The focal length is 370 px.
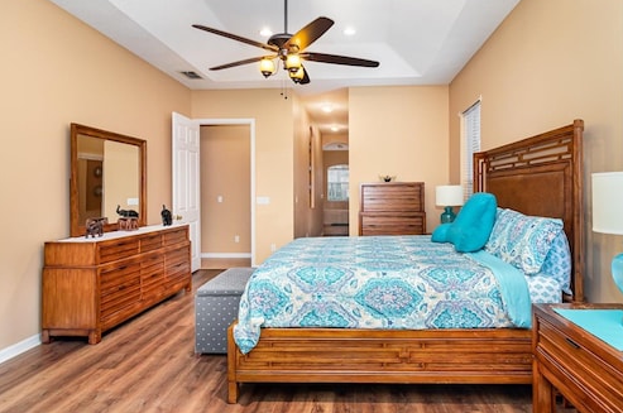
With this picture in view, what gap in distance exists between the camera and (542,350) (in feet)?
5.63

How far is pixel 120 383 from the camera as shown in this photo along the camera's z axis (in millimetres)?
2585

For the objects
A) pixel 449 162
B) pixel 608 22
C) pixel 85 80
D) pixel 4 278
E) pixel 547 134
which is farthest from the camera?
pixel 449 162

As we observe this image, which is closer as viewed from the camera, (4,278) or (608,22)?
(608,22)

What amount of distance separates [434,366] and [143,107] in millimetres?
4321

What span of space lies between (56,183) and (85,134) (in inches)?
21.3

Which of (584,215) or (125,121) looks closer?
(584,215)

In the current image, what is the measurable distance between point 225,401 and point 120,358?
3.72 feet

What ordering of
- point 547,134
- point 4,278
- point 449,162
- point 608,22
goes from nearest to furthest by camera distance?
point 608,22 < point 547,134 < point 4,278 < point 449,162

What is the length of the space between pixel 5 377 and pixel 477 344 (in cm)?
310

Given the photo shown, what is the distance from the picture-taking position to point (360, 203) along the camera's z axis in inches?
212

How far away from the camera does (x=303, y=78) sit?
131 inches

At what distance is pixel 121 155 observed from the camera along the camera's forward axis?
4257 mm

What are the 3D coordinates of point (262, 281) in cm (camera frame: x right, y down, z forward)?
(-28, 44, 226)

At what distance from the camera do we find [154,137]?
4989mm

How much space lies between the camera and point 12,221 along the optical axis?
3.04 meters

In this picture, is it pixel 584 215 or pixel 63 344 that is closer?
pixel 584 215

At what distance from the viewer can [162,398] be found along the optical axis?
2.37 metres

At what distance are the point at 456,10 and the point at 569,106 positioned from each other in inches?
59.1

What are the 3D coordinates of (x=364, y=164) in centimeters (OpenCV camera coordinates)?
(84, -65, 572)

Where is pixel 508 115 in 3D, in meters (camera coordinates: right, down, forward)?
(1.87, -0.86, 3.37)

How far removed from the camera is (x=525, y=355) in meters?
2.09

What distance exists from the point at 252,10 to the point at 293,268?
9.28ft
